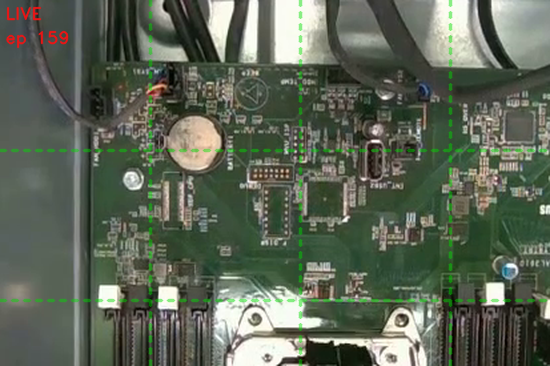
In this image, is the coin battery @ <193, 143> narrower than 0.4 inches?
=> no
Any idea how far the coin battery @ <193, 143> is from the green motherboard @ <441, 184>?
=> approx. 3.7 inches
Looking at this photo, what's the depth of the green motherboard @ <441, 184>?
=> approx. 8.0 inches
